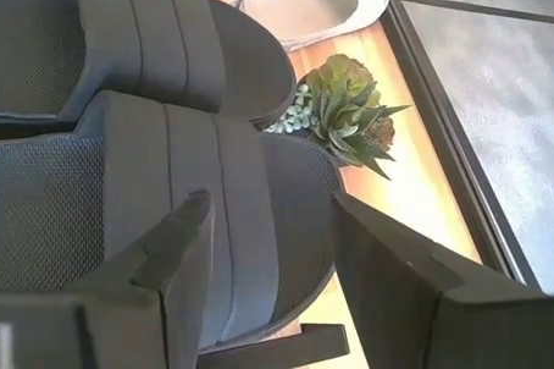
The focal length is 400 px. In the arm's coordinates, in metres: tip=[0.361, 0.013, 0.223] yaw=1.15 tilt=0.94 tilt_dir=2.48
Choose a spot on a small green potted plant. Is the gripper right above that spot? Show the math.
Small green potted plant: at (338, 116)
Spot straight below the gripper: (235, 252)
Error right in the picture: about 0.124 m
Error up in the picture: about 0.156 m
Picture right, in the arm's axes = (cos(yaw), sin(yaw)) = (cos(1.15), sin(1.15)) = (0.408, 0.913)
Picture up, in the arm's axes = (-sin(yaw), cos(yaw)) = (-0.913, 0.408)
Move = error right * picture right + error up * picture up = 0.124 * (0.408, 0.913) + 0.156 * (-0.913, 0.408) = (-0.092, 0.177) m
Target = tip + move = (0.361, 0.013) + (-0.092, 0.177) = (0.269, 0.190) m
Length of the move = sqrt((-0.092)^2 + 0.177^2) = 0.199 m
Lined up (within 0.02 m)? 0.199 >= 0.02, so no
